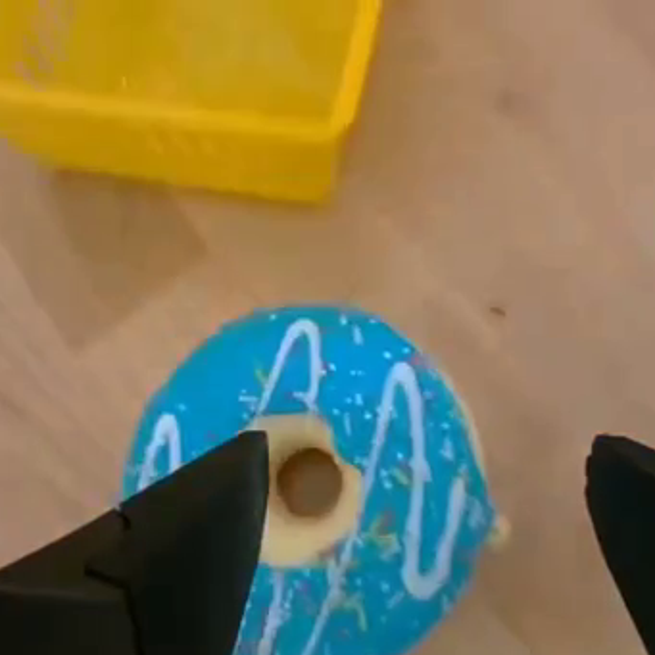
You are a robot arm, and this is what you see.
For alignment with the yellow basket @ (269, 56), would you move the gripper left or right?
left
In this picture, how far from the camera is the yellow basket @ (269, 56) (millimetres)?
189 mm
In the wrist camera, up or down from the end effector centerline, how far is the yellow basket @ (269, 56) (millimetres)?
up 73 mm
